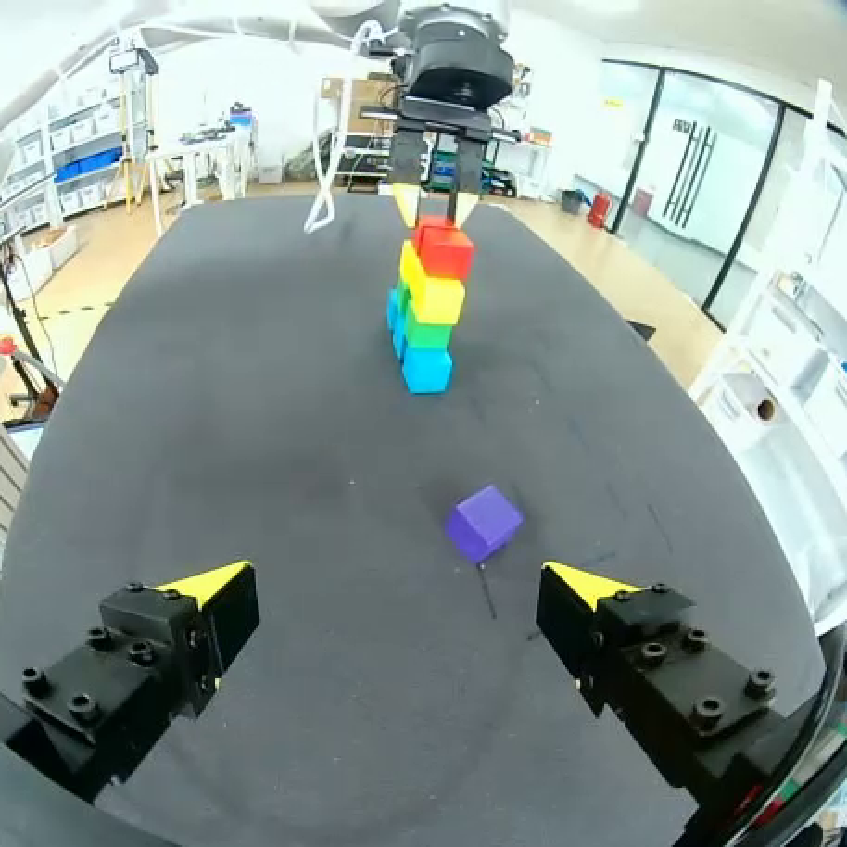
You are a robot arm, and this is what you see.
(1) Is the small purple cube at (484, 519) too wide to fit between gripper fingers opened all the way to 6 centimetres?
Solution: no
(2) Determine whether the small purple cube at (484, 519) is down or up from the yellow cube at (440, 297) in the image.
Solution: down
